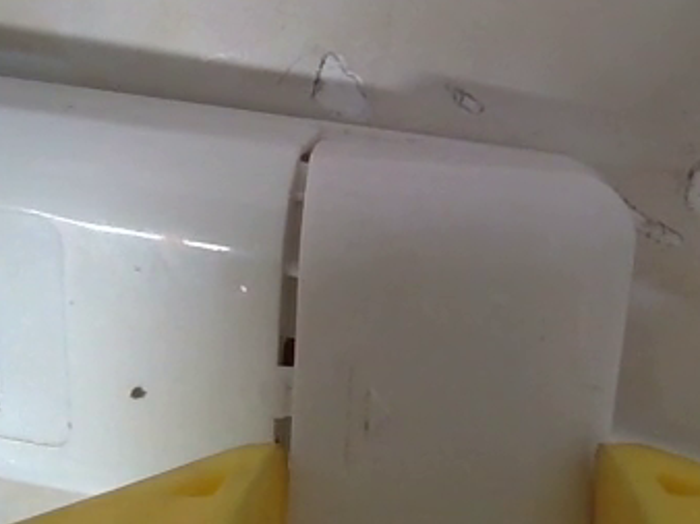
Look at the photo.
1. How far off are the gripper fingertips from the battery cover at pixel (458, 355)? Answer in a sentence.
Right now, the battery cover at pixel (458, 355) is 1.7 cm from the gripper tips.
